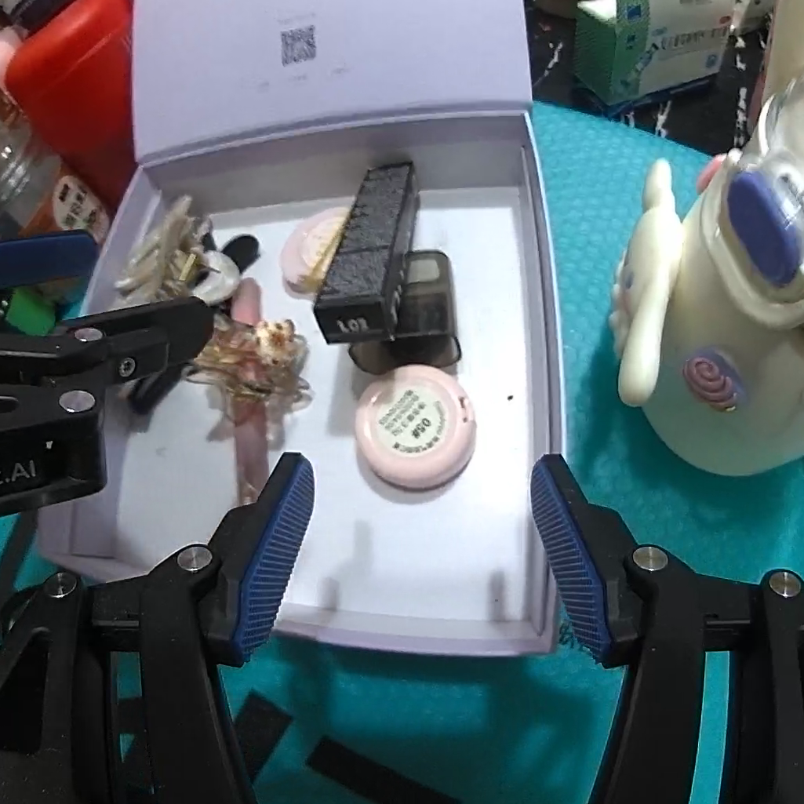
please estimate depth for the round pink compact at (416, 420)
Answer in mm. Answer: 187
In the real world, how wide is the round pink compact at (416, 420)? Answer in mm. Answer: 47
Please tell me the depth of the box at (652, 41) as seen from the camera. Answer in mm. Answer: 231
